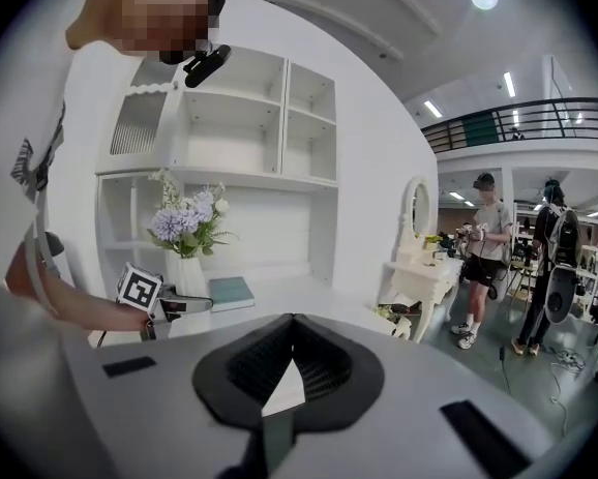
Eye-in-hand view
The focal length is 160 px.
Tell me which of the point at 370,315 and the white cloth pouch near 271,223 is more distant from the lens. not in this picture
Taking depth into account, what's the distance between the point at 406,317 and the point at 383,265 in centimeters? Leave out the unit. 45.5
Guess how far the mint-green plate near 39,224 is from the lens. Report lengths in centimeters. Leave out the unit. not in this picture
